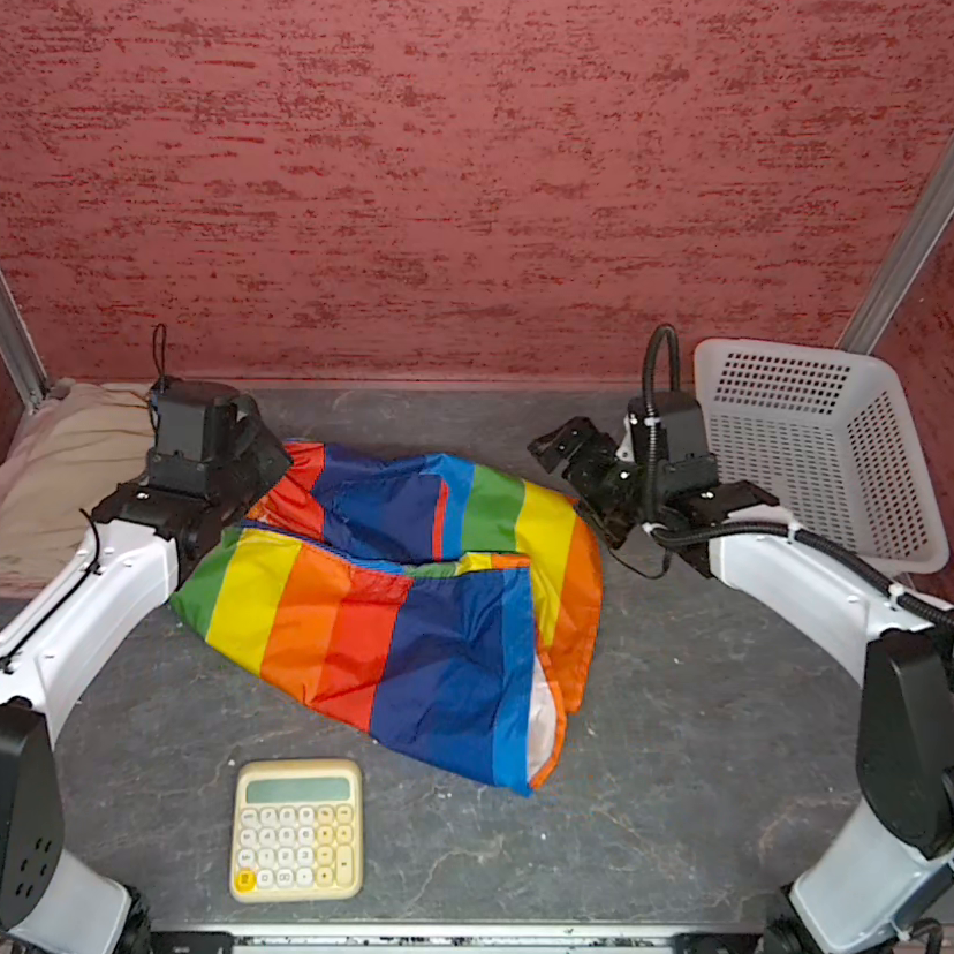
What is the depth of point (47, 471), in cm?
105.4
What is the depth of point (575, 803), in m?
0.858
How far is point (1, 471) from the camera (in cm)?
109.7
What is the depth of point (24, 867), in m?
0.456
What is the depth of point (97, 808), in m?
0.852
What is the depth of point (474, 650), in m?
0.950
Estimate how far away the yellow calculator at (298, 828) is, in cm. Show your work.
True size ≈ 13.0 cm
Edges: (232, 828), (363, 828)
Size in pixels = 363 − 232 = 131 px
Focal length ≈ 830 px
Depth = focal length × true size / size in pixels = 830 × 13.0 / 131 = 82.4 cm
